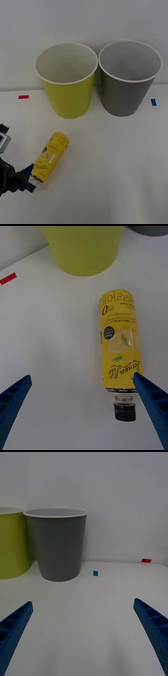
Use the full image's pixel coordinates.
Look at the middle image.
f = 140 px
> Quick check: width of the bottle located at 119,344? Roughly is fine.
My estimate is 59 mm.
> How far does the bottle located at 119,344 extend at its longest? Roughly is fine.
206 mm.
